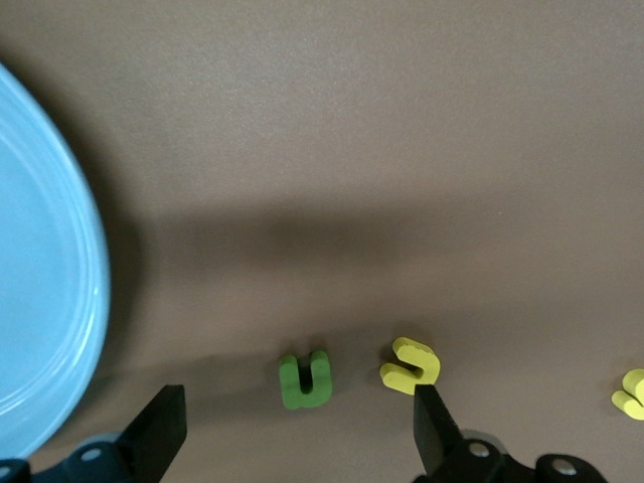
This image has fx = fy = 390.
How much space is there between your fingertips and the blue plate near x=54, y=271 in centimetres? 11.2 centimetres
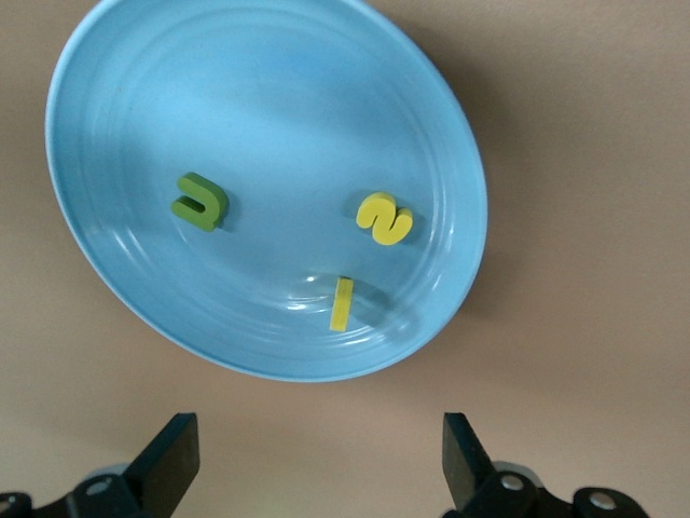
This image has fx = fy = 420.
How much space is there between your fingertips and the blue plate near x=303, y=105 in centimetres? 13.0 centimetres
